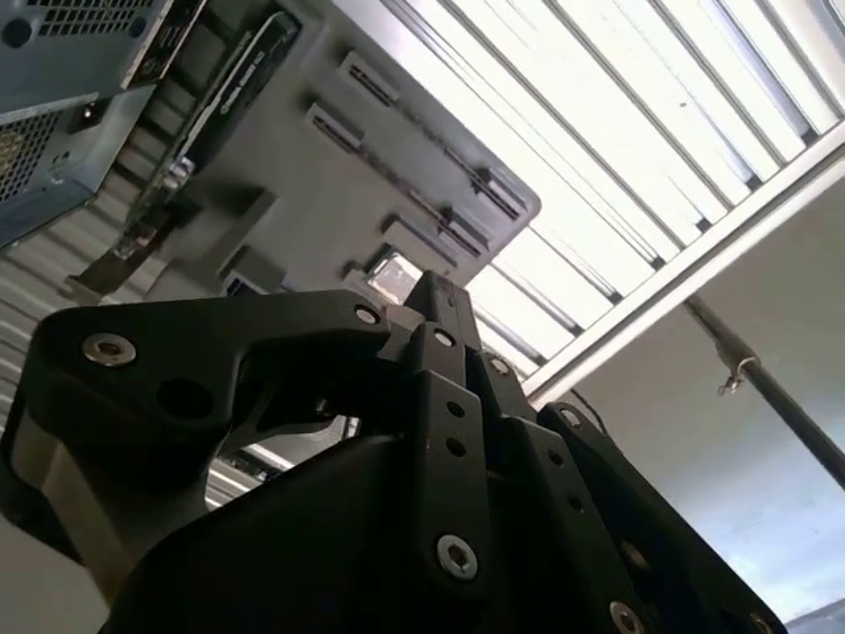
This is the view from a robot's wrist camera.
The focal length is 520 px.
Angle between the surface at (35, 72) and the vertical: 1°
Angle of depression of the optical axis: 59°
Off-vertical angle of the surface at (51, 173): 3°
